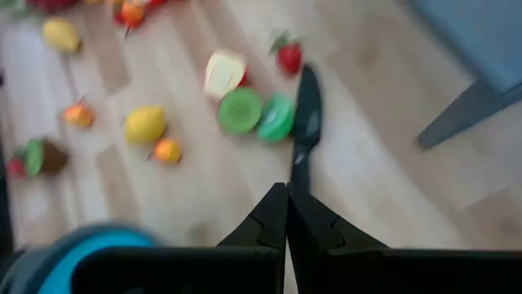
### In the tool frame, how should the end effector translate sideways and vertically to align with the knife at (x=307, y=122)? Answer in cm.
3.9 cm right / 2.0 cm down

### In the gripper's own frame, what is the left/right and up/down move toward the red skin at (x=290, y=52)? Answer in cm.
2.2 cm right / 5.1 cm up

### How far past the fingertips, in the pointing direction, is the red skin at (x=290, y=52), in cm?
22.3 cm

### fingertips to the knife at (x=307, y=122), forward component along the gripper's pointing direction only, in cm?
18.6 cm

